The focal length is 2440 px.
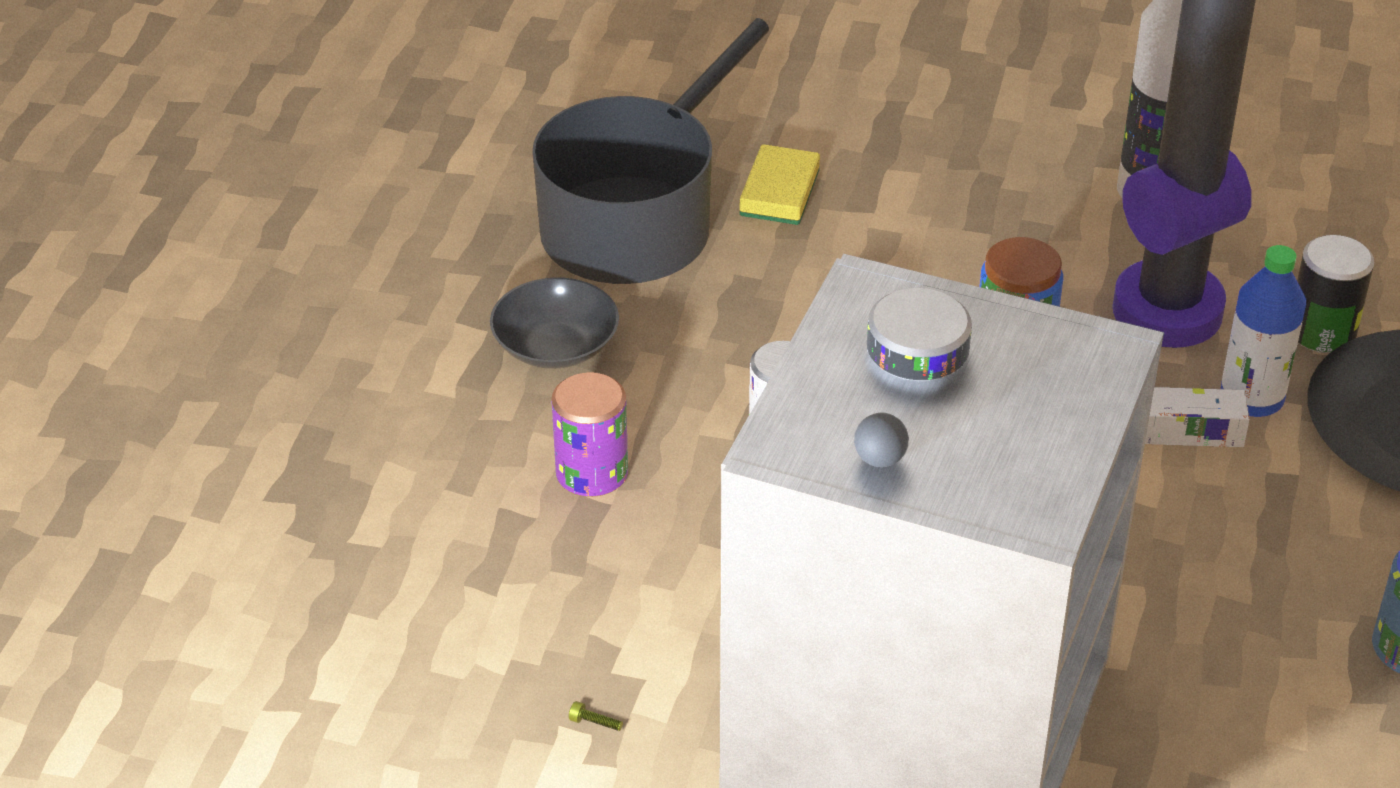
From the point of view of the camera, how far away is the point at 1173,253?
2576mm

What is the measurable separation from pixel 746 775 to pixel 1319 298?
2.839ft

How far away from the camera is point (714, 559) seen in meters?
2.405

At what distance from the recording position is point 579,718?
7.373 ft

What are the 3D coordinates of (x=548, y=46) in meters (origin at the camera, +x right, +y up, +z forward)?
(-0.190, 0.436, 3.057)

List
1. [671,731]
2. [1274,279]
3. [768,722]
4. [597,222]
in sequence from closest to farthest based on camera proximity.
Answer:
1. [768,722]
2. [671,731]
3. [1274,279]
4. [597,222]

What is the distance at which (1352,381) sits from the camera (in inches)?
101.66

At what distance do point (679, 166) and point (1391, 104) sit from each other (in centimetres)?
88.2

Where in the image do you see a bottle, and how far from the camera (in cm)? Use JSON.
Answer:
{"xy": [1265, 334], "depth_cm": 247.9}

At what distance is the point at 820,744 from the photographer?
2.089m

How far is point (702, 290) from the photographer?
2.708 meters

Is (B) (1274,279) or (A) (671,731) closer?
(A) (671,731)

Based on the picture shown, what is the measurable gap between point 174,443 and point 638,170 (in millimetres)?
650

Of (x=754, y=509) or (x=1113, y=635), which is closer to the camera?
(x=754, y=509)

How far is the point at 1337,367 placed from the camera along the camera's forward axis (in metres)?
2.593

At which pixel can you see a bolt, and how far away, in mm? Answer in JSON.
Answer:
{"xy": [592, 717], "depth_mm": 2240}

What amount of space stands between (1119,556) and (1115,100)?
36.59 inches

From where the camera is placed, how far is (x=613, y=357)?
262.6cm

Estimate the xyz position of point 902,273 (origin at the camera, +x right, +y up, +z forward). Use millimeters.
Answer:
(174, 103, 2093)
